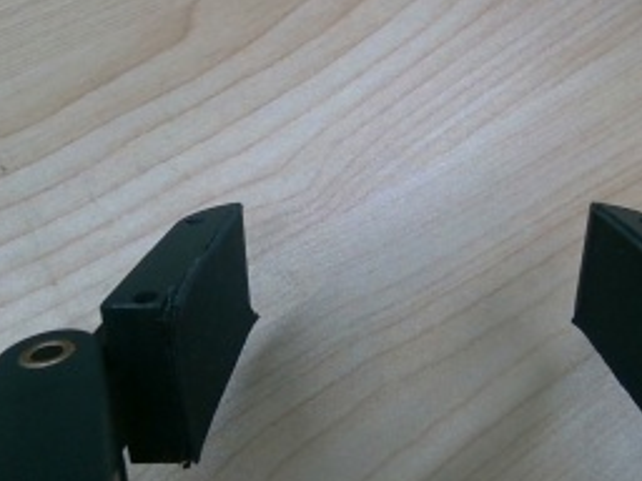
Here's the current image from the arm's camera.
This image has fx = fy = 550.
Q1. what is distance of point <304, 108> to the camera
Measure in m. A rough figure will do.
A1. 0.14 m.

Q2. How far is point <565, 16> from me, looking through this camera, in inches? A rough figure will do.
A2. 6 in.

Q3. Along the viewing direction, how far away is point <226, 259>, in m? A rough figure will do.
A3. 0.09 m.

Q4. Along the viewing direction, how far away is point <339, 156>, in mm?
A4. 133 mm.

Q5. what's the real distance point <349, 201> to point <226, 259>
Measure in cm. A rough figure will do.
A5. 5 cm.

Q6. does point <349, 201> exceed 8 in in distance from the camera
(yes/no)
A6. No.

